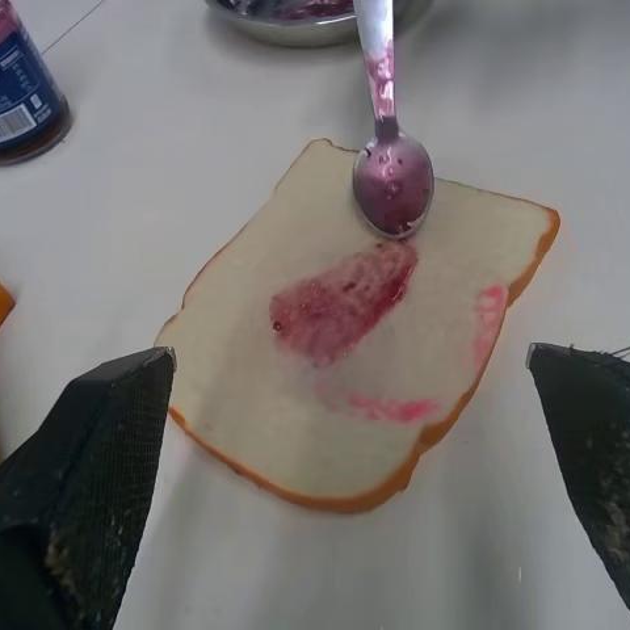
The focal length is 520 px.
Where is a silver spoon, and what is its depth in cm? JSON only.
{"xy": [390, 185], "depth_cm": 17.9}
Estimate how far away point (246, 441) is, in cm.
14.9
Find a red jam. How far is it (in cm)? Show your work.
Position in the image: (344, 301)
Edge pixels: (279, 339), (411, 274)
Apparent span = sqrt((411 - 279)^2 + (339 - 274)^2) = 147 px
Actual span: about 5.0 cm
Distance from the camera = focal length * actual span / apparent span = 520 * 5.0 / 147 = 17.7 cm
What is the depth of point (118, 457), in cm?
7.5
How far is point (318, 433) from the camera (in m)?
0.15
